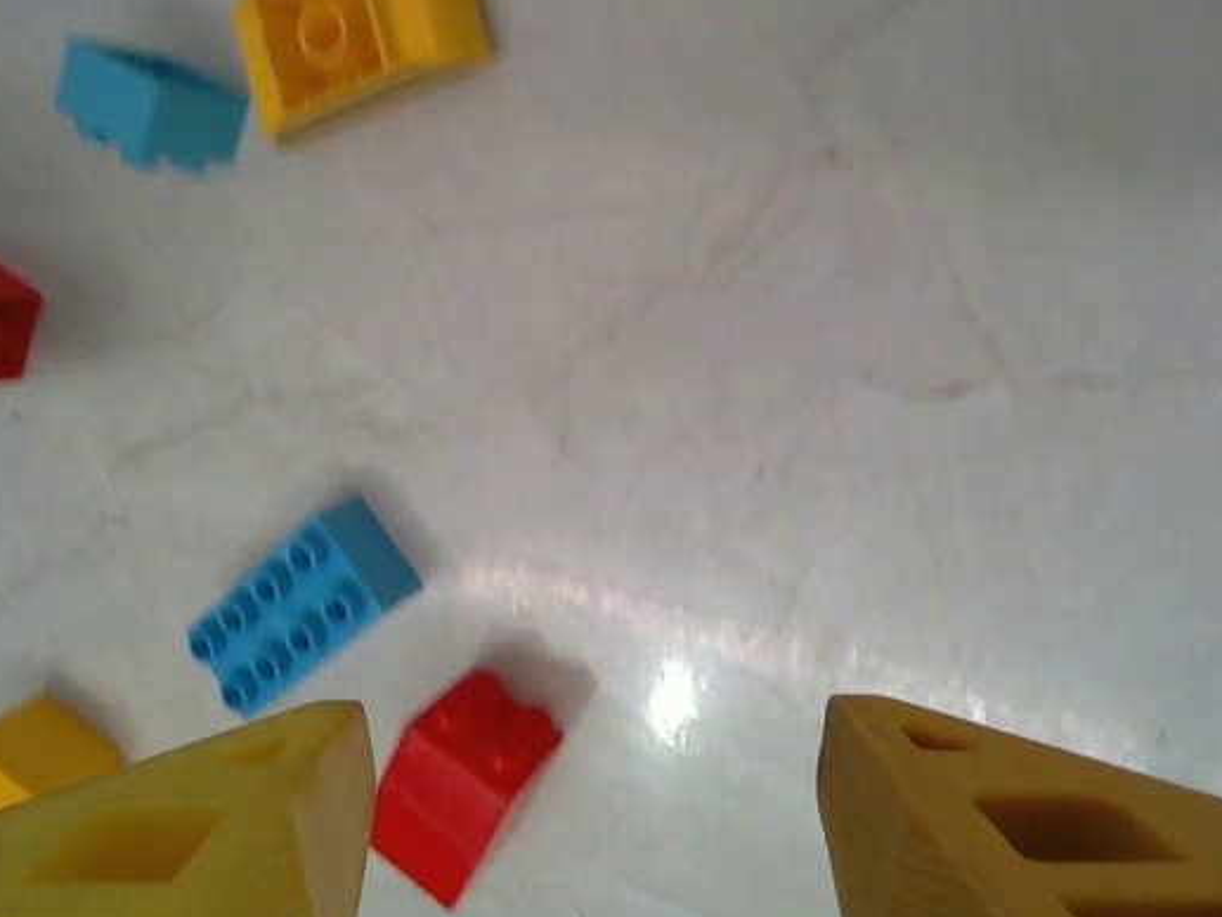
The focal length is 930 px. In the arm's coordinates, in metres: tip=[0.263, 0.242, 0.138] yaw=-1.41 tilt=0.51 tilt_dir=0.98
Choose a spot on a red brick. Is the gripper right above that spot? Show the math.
Red brick: at (459, 783)
Where the gripper would land: (798, 496)
Error right in the image ~ -0.072 m
Error up in the image ~ -0.069 m
Image right, in the arm's axes = (cos(yaw), sin(yaw)) = (cos(-1.41), sin(-1.41)) = (0.160, -0.987)
Image up, in the arm's axes = (-sin(yaw), cos(yaw)) = (0.987, 0.160)
Move = error right * image right + error up * image up = -0.072 * (0.160, -0.987) + (-0.069) * (0.987, 0.160) = (-0.080, 0.060) m
New position = tip + move = (0.263, 0.242) + (-0.080, 0.060) = (0.183, 0.302) m
Distance to move = sqrt((-0.080)**2 + 0.060**2) = 0.100 m
Lined up (within 0.02 m)? 0.100 >= 0.02, so no
